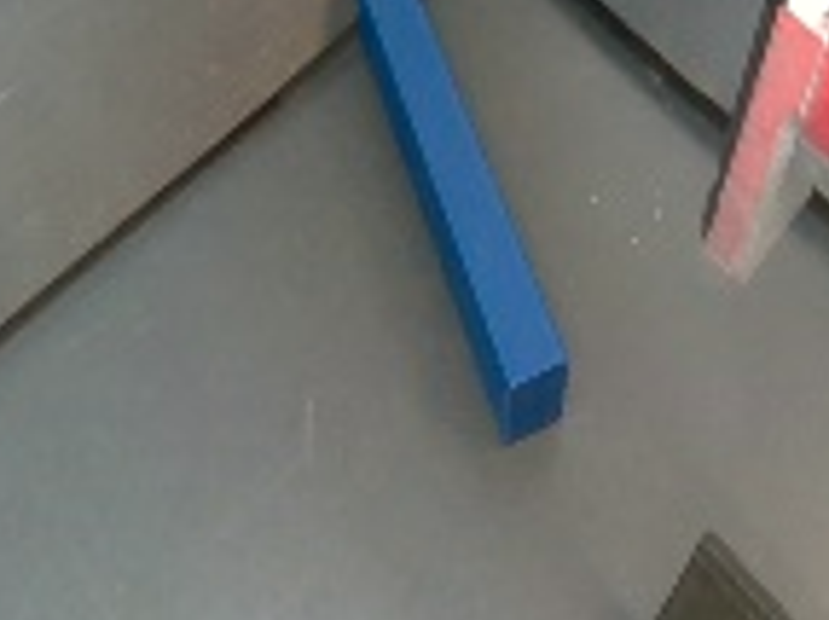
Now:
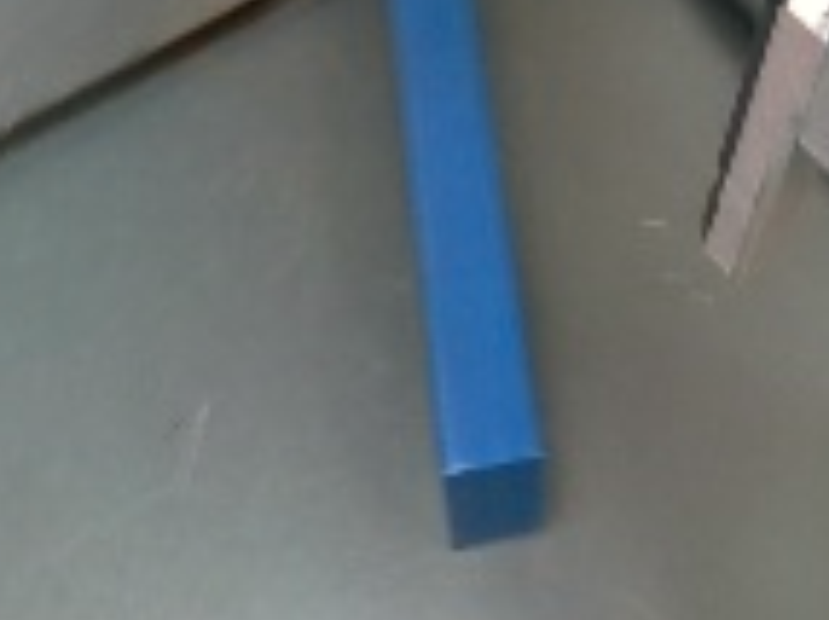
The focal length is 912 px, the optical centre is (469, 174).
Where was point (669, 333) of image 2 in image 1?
[618, 268]
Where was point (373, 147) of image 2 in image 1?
[386, 189]
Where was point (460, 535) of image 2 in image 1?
[512, 433]
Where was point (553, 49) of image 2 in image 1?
[500, 89]
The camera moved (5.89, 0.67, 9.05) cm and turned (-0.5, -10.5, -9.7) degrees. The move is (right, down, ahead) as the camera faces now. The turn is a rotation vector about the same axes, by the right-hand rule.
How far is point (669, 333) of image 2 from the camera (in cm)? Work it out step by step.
Same point in image 1: (618, 268)
Lens distortion: small, but non-square pixels can throw off triangulation
Estimated depth ≈ 22.7 cm
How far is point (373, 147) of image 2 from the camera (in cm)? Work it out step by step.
Same point in image 1: (386, 189)
Lens distortion: small
Corrected for the turn = (386, 189) rotated by (0.5, 10.5, 9.7) degrees = (552, 181)
Shift in x = 552 - 373 = 179 px
Pixels from centre = 552 - 469 = 83 px
Depth = (focal length · move right - pixels from centre · move ahead) / shift = (912 · 5.89 - 83 · 9.05) / 179 = (5371.68 - 751.15) / 179 = 4620.53 / 179 = 25.8 cm
